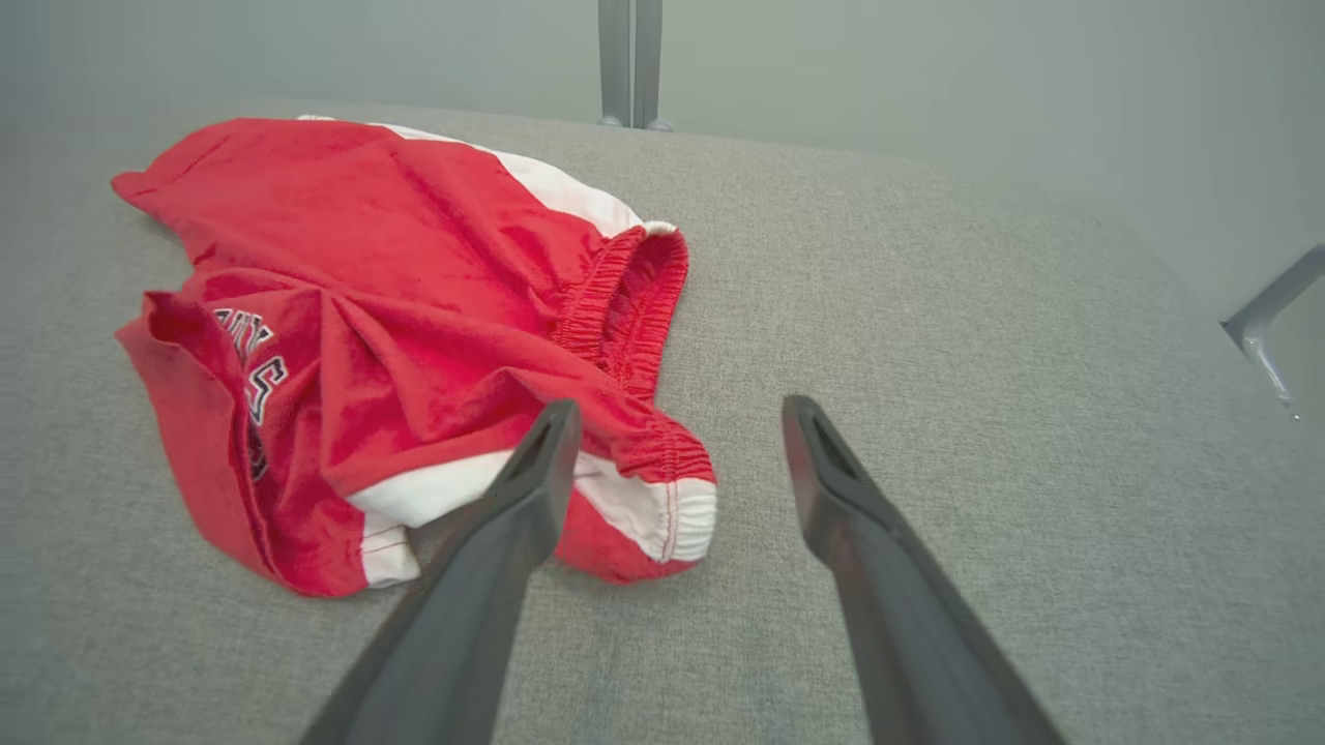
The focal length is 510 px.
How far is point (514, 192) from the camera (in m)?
0.287
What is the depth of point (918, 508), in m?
0.207
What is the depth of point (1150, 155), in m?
0.629
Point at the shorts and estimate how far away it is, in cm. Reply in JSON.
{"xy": [413, 268], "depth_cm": 24.9}
